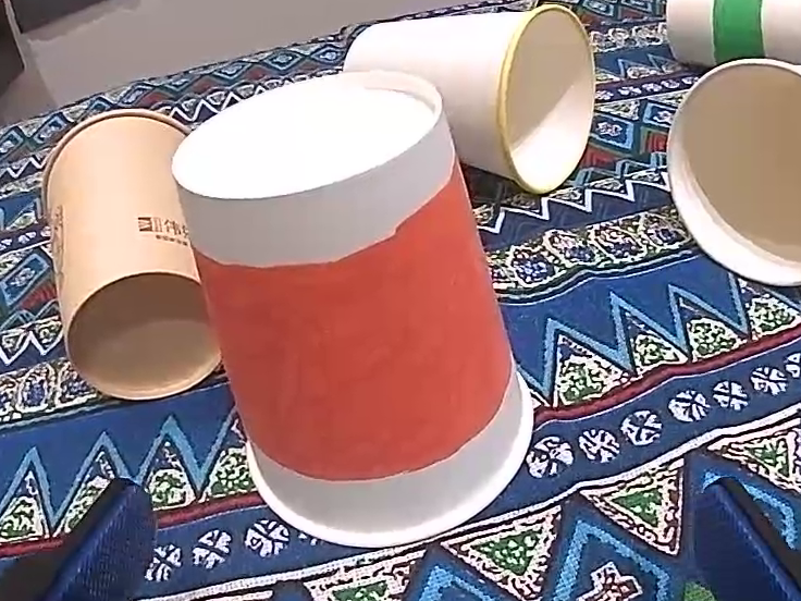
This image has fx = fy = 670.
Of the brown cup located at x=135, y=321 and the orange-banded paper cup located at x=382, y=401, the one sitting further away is the brown cup.
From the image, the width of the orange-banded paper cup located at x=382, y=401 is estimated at 5.6 cm.
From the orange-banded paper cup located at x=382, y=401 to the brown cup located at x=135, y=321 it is 9.4 cm.
